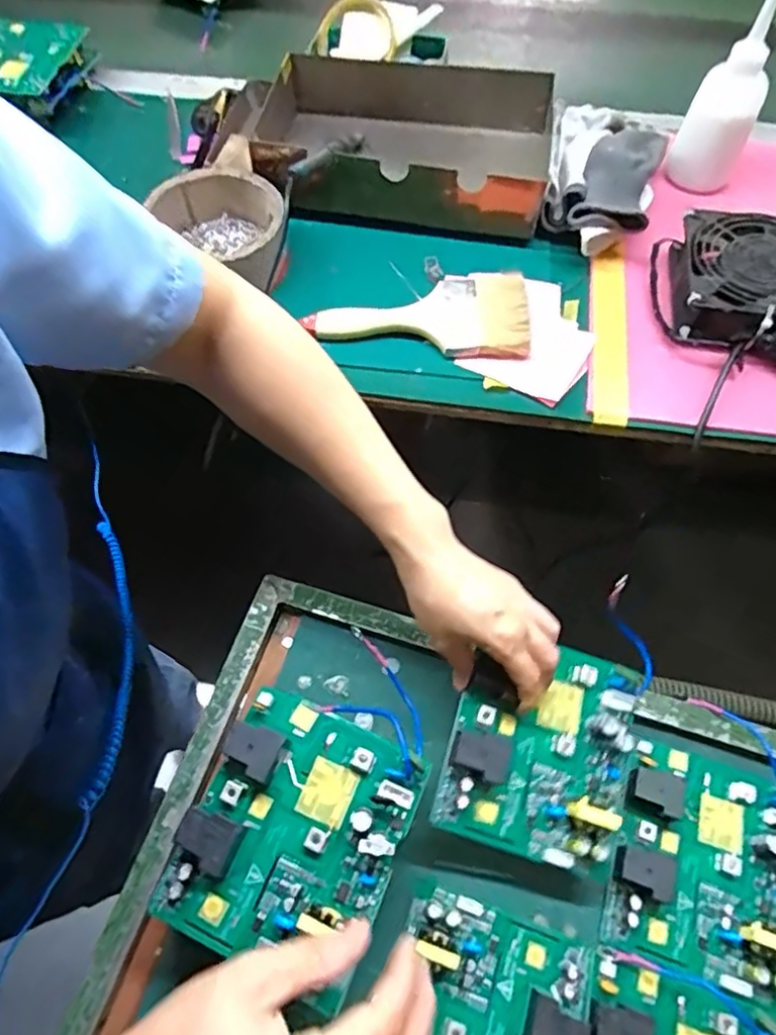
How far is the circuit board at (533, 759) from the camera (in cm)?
40.2
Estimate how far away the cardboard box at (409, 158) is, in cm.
62.8
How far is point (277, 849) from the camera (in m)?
0.338
